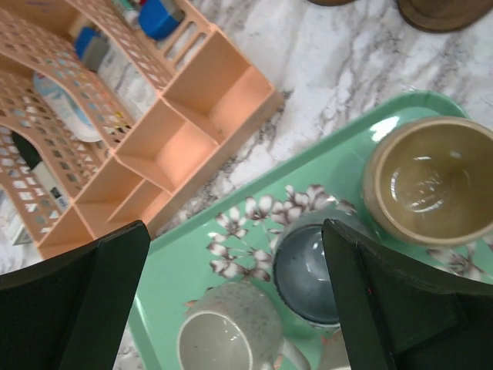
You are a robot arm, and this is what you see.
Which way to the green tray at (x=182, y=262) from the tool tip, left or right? Left
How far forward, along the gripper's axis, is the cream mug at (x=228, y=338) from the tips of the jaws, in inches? 0.3 inches
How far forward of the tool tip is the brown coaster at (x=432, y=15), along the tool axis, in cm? 22.0 centimetres
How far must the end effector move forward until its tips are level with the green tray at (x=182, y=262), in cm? 9.2 centimetres
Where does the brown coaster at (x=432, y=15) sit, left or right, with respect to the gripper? Right
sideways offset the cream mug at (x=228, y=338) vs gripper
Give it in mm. Left by 17 millimetres
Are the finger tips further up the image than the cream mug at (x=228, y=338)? Yes
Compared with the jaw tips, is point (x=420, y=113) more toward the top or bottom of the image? Top
